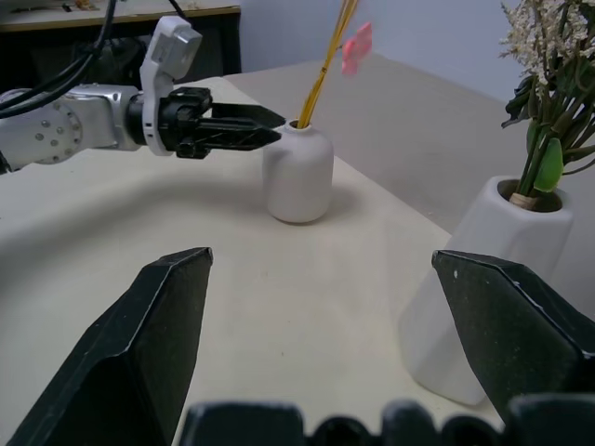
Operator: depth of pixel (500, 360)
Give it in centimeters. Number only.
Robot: 7.5
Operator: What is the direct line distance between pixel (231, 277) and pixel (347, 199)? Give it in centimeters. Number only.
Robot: 16.7
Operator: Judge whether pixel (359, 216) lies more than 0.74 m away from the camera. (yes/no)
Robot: No.
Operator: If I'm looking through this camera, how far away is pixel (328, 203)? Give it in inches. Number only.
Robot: 14.9
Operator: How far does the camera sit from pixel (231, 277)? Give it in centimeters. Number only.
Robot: 32.4
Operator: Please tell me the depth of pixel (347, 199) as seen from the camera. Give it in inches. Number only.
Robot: 16.5
